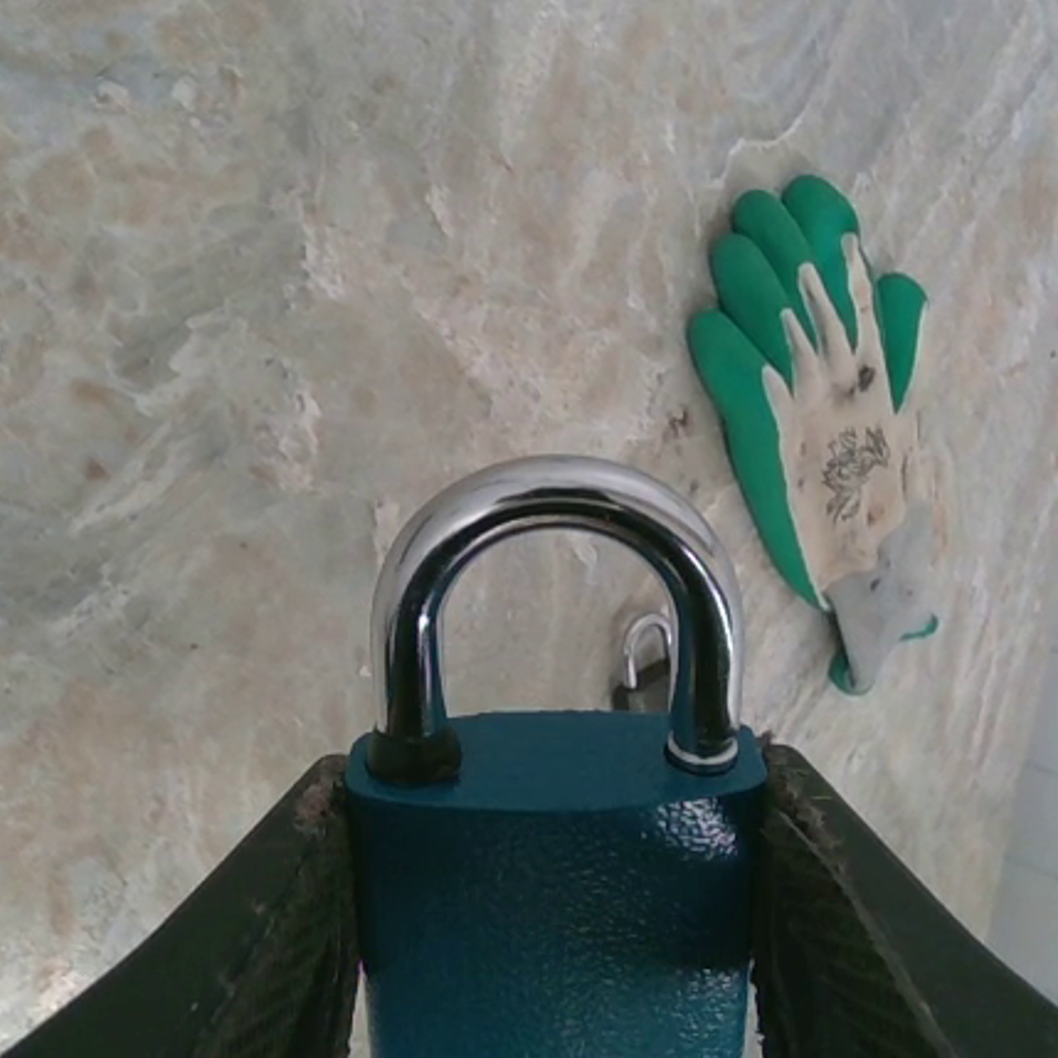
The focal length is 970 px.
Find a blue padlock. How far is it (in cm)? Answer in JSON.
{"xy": [553, 861], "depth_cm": 8.2}
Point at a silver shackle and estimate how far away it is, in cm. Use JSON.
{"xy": [504, 501], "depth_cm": 8.0}
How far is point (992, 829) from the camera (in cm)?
56.5
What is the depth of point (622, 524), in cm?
8.0
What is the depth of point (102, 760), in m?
0.225
